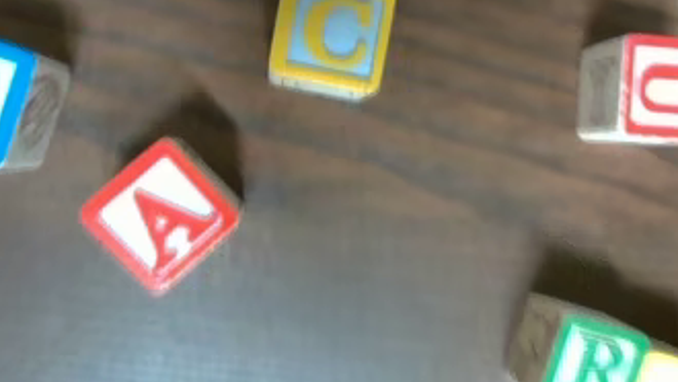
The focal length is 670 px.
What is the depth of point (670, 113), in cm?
19.8
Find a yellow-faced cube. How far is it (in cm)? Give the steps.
Pixel: (335, 7)
Edges: (276, 21), (387, 43)
Apparent size = √((387 - 276)² + (43 - 21)²) = 113 px
Actual size ≈ 2.9 cm
Depth = focal length × actual size / apparent size = 670 × 2.9 / 113 = 17.2 cm
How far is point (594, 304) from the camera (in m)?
0.23
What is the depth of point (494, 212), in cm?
22.0
